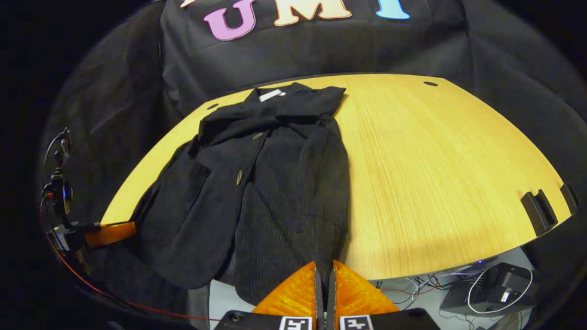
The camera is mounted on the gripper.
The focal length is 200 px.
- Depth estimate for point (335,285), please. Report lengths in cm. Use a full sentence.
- Along the camera's viewing axis, point (335,285) is 9.4cm out.
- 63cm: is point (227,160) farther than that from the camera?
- no
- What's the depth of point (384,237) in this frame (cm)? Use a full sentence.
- The depth of point (384,237) is 17.2cm.
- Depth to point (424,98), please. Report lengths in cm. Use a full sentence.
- The estimated depth of point (424,98) from the camera is 43.7cm.
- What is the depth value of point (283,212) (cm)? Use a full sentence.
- The distance between the lens and point (283,212) is 21.1cm.
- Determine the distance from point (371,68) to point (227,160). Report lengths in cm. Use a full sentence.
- Taking depth into account, point (371,68) and point (227,160) are 89.8cm apart.
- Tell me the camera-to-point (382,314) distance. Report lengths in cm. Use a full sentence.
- The estimated depth of point (382,314) from the camera is 5.2cm.
